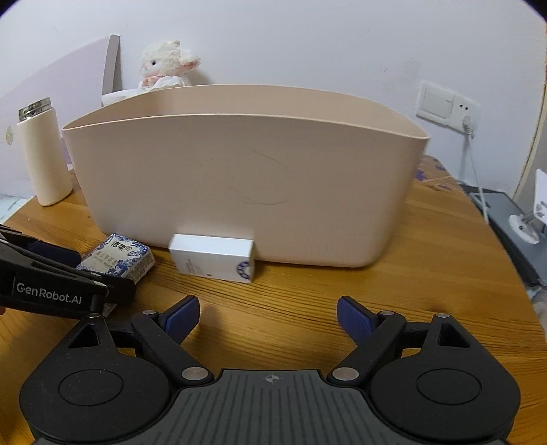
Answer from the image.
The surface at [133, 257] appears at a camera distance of 15.9 cm.
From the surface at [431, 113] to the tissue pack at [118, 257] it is 60.6 cm.
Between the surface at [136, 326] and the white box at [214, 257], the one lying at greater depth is the white box at [214, 257].
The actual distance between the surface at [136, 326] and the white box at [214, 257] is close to 9.0 cm.
